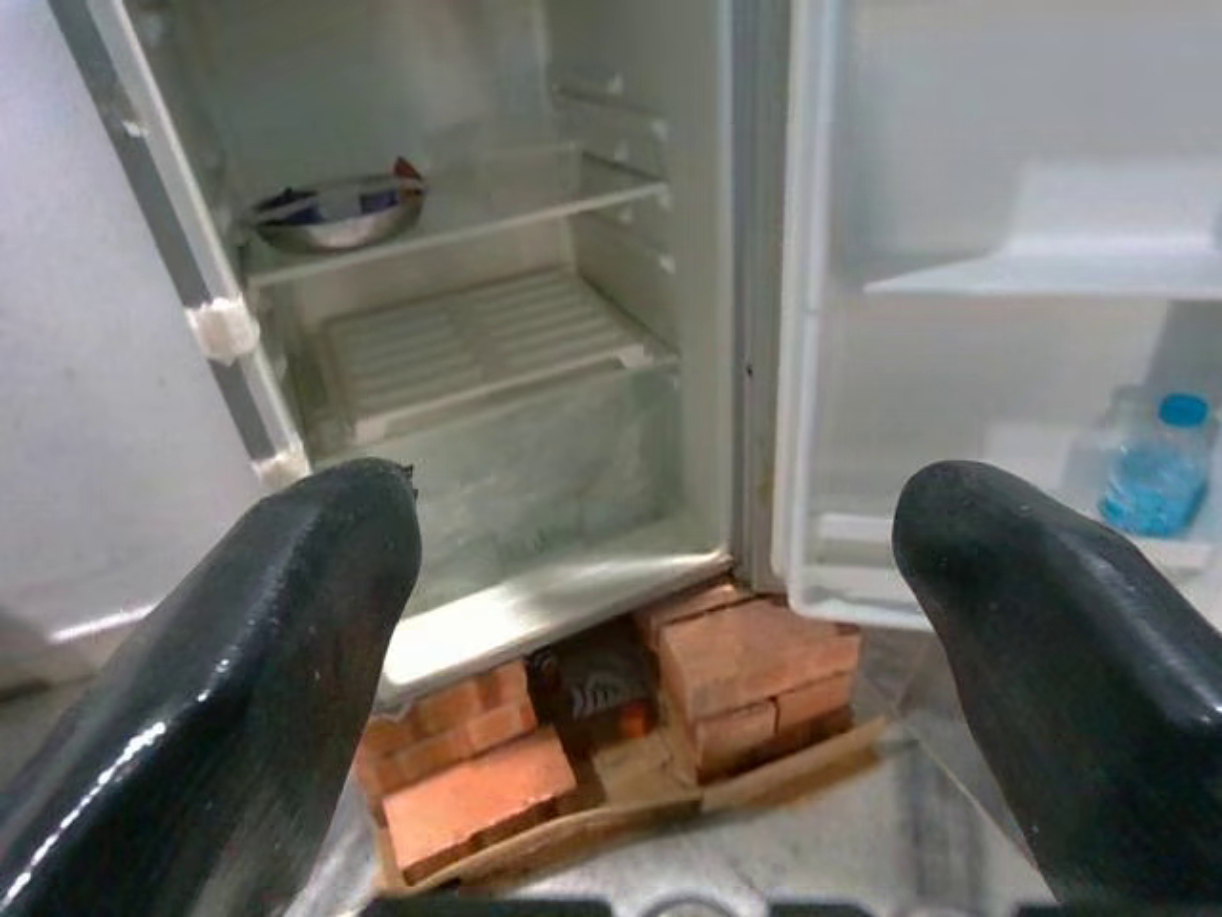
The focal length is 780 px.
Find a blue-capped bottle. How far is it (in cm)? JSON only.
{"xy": [1148, 472], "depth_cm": 63.1}
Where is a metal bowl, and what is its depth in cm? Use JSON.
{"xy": [338, 207], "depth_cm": 64.1}
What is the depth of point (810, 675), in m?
0.861
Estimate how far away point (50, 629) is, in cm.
105.1
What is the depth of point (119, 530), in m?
1.013
